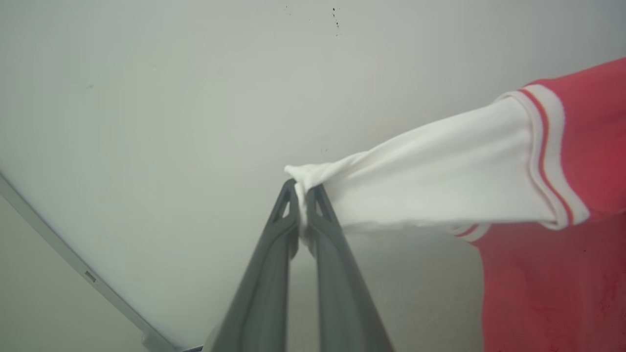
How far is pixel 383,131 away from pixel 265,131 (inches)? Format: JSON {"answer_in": 10.6}
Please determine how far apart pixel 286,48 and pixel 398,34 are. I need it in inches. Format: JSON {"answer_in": 9.0}
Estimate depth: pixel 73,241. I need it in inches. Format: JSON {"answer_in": 24.3}
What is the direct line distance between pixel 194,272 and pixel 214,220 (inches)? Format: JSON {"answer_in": 7.6}
